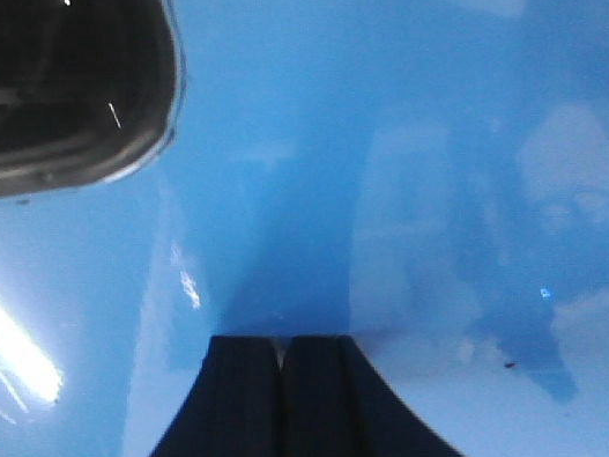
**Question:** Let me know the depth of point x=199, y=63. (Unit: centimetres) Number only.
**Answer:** 8.6

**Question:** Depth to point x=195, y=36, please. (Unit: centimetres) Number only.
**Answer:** 8.4

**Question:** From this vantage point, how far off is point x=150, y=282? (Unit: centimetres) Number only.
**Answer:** 10.2

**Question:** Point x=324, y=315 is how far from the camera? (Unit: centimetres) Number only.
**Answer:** 10.9

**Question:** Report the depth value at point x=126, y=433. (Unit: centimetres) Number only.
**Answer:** 11.8

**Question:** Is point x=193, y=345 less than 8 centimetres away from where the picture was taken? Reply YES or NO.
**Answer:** NO

